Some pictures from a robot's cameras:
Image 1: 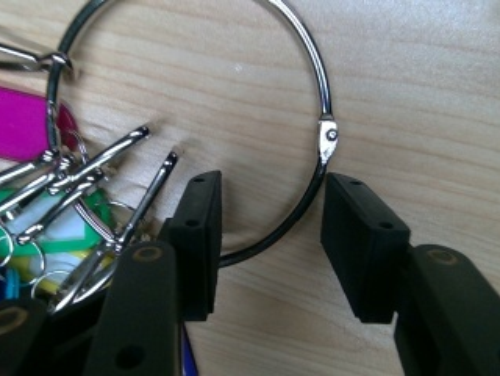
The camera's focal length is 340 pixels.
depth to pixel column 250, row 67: 10.0 centimetres
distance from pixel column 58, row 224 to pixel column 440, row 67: 12.5 centimetres
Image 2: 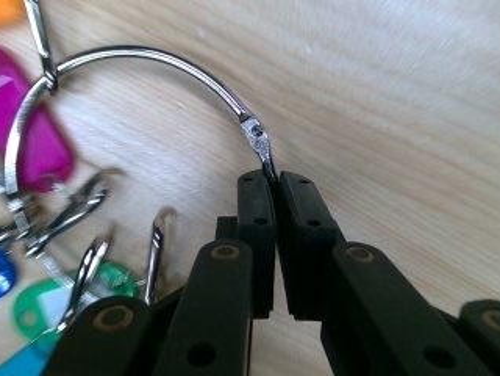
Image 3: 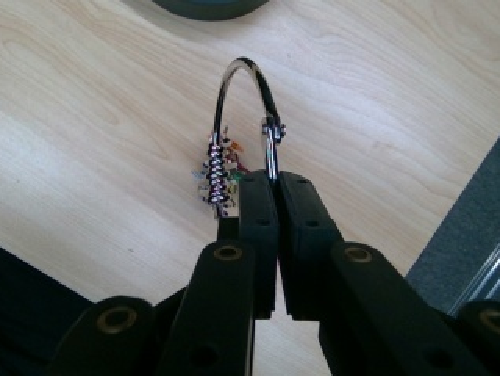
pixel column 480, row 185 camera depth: 99.3 centimetres
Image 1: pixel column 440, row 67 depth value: 9.8 centimetres
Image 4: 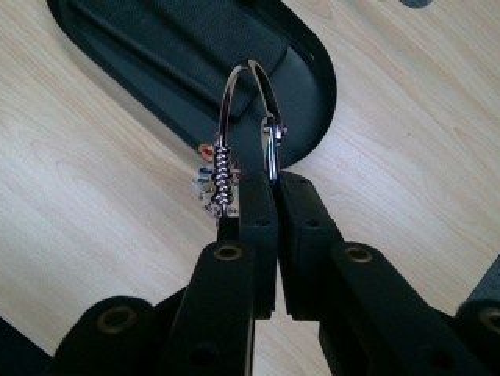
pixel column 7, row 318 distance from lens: 30.4 centimetres
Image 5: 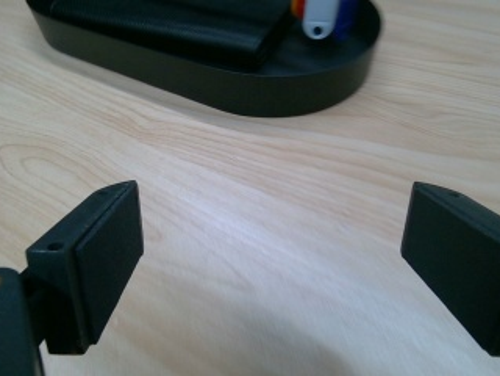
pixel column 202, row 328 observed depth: 13.5 centimetres
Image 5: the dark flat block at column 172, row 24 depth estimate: 25.2 centimetres
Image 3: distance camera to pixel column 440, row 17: 28.7 centimetres
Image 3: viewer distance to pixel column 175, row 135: 27.3 centimetres
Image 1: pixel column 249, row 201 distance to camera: 11.0 centimetres
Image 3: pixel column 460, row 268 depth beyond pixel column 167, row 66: 75.0 centimetres
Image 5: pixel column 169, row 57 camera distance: 20.9 centimetres
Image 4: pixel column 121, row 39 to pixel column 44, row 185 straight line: 15.2 centimetres
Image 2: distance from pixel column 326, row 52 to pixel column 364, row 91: 1.7 centimetres
